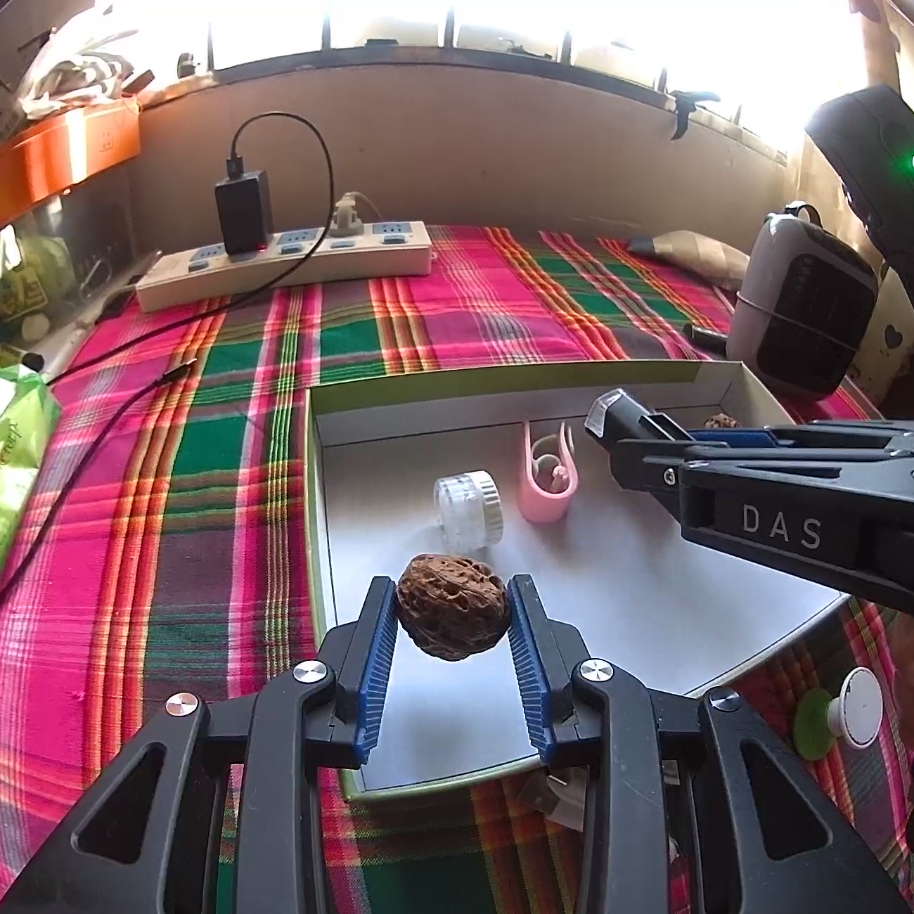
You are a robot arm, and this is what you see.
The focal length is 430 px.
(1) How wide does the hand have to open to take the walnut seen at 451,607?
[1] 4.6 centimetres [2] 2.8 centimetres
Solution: [2]
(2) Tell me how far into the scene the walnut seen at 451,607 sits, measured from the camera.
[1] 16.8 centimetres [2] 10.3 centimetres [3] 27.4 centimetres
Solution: [2]
